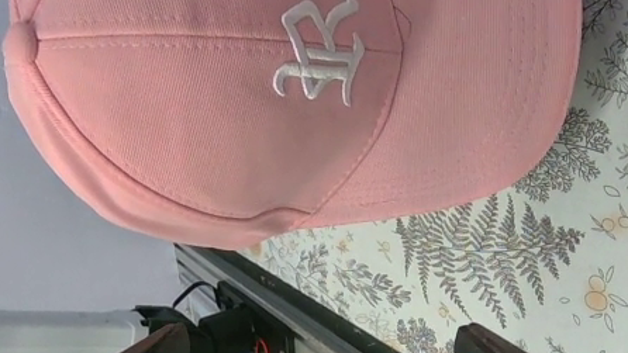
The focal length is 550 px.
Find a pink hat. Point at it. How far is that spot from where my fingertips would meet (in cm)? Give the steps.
Where the fingertips would meet: pixel (323, 325), depth ≈ 14.9 cm
Pink hat: pixel (234, 80), depth ≈ 19.9 cm
Forward = object depth − fingertip depth = 19.9 − 14.9 = 5.0 cm
Right of the fingertips ≈ -3.2 cm
Down from the fingertips ≈ -8.2 cm
Total distance = √(forward² + right² + down²) = √(5.0² + (-3.2)² + (-8.2)²) = 10.1 cm
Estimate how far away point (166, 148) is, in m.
0.207
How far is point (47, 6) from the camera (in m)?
0.193
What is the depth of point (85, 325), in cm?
57.3
